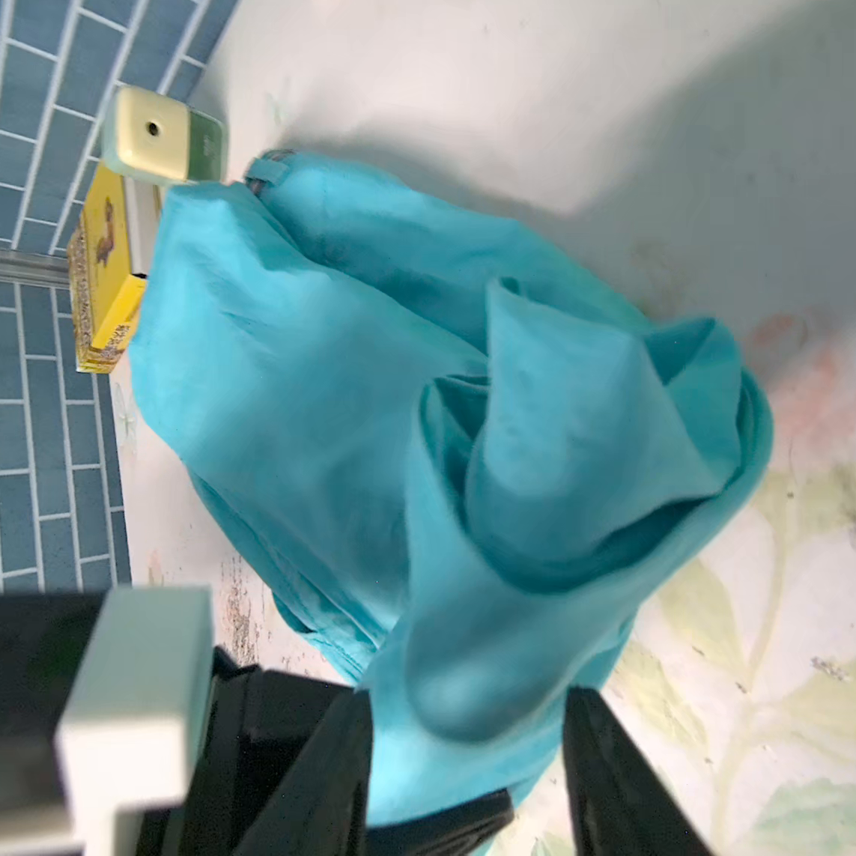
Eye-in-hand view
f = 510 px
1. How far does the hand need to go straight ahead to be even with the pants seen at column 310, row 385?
0.171m
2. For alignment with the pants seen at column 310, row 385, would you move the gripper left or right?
Left
